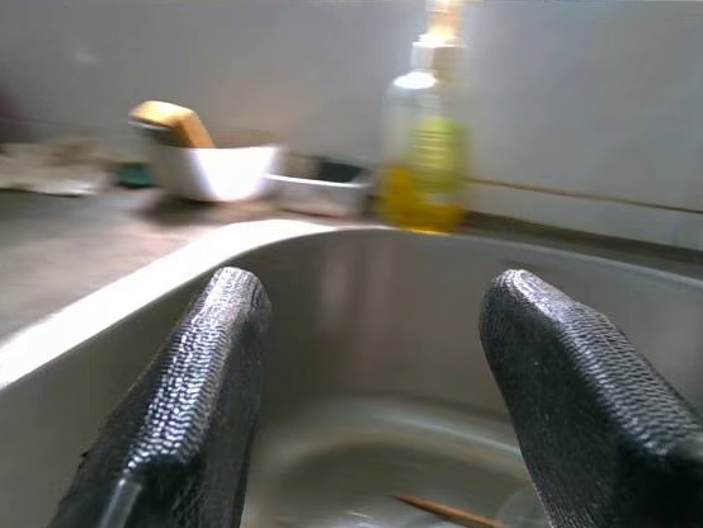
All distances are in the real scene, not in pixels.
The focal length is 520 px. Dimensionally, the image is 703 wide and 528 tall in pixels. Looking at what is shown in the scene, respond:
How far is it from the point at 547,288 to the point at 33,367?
24.5 centimetres

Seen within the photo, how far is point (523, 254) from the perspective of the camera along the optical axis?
0.439 meters

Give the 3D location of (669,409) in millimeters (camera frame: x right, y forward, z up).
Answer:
(37, 62, -17)

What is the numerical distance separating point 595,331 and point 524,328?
1.3cm

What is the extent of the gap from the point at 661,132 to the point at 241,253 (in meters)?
0.352

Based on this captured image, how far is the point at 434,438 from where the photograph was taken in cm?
48.8

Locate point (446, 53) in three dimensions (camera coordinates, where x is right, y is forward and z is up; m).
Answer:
(0.075, 0.407, 0.168)

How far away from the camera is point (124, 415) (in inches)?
2.37

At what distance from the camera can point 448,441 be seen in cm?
48.7

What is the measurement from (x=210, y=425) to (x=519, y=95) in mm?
454

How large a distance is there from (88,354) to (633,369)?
273mm

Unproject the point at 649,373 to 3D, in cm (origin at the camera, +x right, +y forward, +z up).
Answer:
(3.7, 6.7, -1.4)

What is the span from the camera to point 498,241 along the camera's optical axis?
0.446 meters

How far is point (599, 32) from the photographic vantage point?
1.363 feet

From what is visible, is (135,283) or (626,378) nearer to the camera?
(626,378)

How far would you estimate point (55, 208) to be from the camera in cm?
45.9

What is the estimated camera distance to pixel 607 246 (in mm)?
444

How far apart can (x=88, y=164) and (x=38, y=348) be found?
39.9cm

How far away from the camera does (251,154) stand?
46.4 cm

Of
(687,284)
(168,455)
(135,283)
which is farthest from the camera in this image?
(687,284)

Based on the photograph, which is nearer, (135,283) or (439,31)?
(135,283)

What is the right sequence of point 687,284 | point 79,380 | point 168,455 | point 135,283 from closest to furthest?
point 168,455 → point 79,380 → point 135,283 → point 687,284
